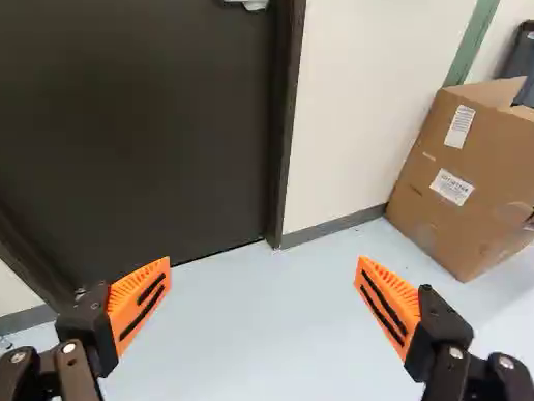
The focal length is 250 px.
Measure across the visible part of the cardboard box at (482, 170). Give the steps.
Physical size ≈ 76.8 cm
Endpoints: (482, 83), (482, 271)
Size in pixels = 271 - 83 = 188 px
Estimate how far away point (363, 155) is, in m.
1.06
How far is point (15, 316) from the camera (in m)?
0.91
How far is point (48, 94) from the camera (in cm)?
64.6
